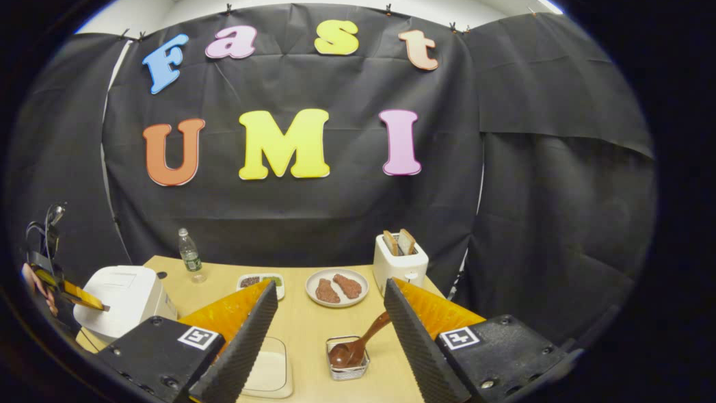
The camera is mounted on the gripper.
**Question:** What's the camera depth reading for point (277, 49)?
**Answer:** 69.1 cm.

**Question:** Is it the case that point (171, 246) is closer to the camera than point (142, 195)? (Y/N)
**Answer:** N.

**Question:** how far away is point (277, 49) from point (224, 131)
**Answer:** 48.0 cm.

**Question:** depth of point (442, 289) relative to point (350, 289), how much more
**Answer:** 48.0 cm.

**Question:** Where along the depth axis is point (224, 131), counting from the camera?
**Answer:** 70.4 cm.

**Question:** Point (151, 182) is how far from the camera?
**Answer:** 61.5 cm.

